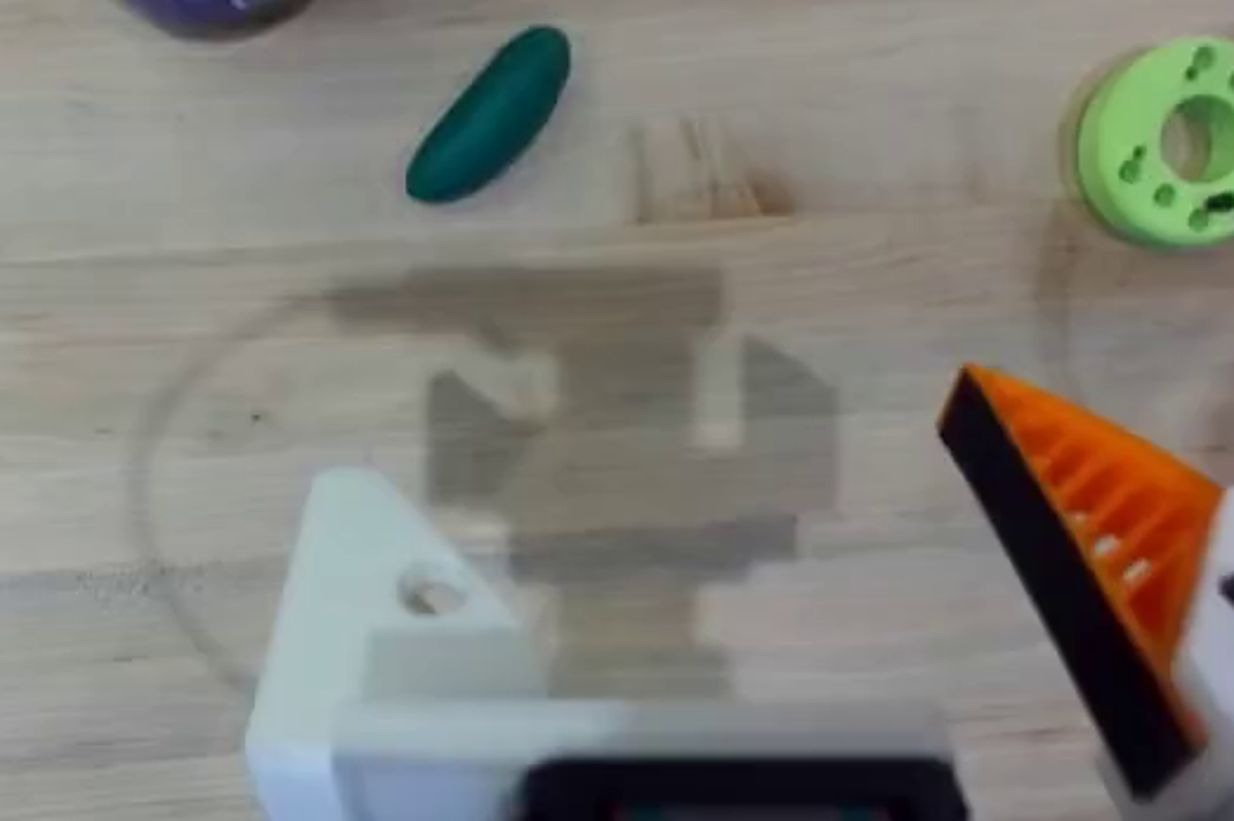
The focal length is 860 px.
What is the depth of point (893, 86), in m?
0.42
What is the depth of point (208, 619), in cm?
39.0
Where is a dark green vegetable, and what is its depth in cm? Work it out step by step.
Pixel: (494, 114)
Edge pixels: (423, 202), (567, 37)
Size in the image = sqrt((567 - 423)**2 + (202 - 37)**2) = 219 px
Physical size ~ 9.7 cm
Distance from the camera = focal length * physical size / size in the image = 860 * 9.7 / 219 = 38.1 cm
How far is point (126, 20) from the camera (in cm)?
40.6
